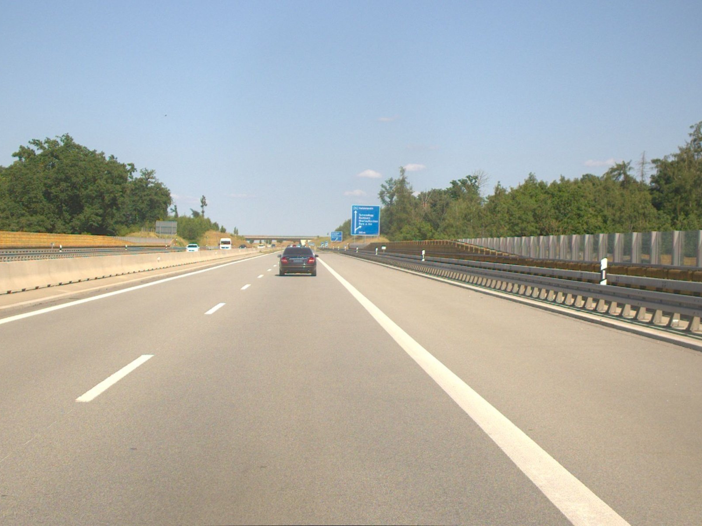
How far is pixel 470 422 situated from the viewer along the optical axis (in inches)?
500

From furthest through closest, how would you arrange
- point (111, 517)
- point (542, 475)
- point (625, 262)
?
point (625, 262), point (542, 475), point (111, 517)

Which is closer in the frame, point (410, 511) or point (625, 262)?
point (410, 511)

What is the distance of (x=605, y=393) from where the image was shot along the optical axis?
1520 centimetres

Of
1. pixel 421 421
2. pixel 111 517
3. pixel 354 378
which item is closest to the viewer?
pixel 111 517

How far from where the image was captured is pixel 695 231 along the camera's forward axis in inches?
1238

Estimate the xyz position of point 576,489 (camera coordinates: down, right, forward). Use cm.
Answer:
(139, 139, 933)

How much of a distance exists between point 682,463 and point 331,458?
244 cm

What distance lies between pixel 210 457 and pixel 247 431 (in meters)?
1.54

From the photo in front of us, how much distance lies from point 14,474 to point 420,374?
8336mm

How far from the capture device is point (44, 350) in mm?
20480

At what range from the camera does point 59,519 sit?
8.16 metres

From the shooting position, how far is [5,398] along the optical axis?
14315 millimetres

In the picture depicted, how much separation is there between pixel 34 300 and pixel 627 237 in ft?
47.6

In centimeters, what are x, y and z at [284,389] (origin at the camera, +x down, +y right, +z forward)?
(129, -68, 1542)

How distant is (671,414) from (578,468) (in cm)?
354

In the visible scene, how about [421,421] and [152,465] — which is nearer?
[152,465]

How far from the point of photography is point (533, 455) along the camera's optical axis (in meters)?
10.8

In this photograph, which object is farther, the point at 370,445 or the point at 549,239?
the point at 549,239

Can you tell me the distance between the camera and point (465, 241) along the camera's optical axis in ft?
256

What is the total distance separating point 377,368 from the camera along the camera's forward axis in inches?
712

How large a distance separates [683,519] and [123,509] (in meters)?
3.13

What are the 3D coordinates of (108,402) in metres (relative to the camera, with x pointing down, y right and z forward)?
(1.30, -2.29, 14.14)
